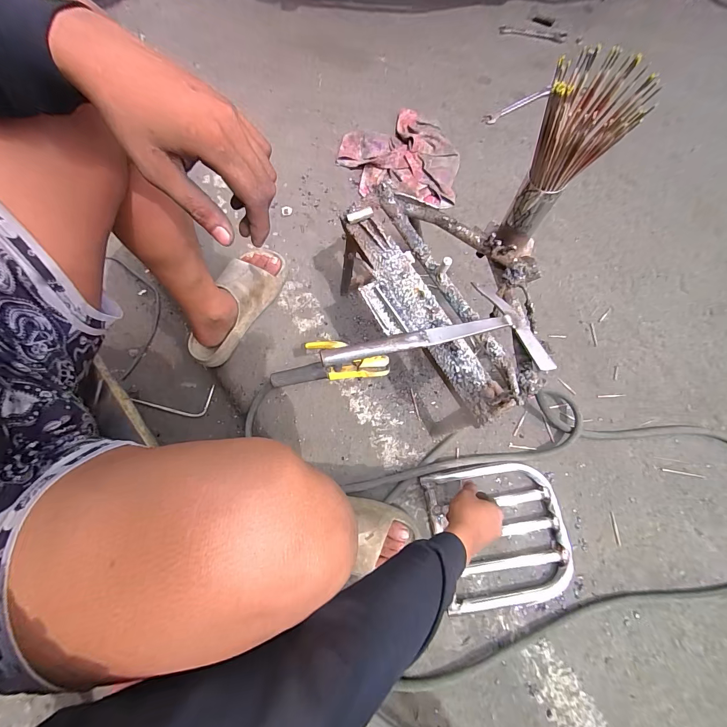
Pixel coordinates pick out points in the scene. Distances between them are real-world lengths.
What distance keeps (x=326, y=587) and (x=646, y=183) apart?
1105 millimetres

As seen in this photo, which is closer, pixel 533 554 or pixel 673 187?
pixel 533 554

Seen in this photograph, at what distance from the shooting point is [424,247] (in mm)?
502

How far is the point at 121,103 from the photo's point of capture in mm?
216

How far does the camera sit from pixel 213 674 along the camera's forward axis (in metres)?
0.215

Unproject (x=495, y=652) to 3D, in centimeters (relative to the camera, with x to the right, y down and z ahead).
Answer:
(23.2, 50.9, 58.2)

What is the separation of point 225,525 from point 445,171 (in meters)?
0.911

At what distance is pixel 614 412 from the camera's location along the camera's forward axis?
0.678 metres

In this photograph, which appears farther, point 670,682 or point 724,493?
point 724,493

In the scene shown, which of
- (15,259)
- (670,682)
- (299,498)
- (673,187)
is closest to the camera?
(299,498)

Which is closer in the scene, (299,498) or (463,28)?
(299,498)

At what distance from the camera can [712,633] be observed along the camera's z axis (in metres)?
0.584

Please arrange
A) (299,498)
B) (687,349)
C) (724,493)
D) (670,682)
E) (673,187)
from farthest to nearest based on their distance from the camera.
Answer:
(673,187) → (687,349) → (724,493) → (670,682) → (299,498)

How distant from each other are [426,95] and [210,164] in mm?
955

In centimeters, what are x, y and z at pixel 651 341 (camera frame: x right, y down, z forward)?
(62.5, -4.8, 71.8)

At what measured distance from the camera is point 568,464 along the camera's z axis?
660mm

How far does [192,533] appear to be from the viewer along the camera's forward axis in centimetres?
16.6

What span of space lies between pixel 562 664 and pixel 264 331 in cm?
85.7

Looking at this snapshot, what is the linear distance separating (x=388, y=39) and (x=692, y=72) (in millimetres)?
832

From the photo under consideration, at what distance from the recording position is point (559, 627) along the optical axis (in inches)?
23.07

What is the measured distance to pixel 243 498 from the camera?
0.574 ft

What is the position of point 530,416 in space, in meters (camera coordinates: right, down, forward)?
(0.343, 0.110, 0.680)

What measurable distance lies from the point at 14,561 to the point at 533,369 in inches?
20.35
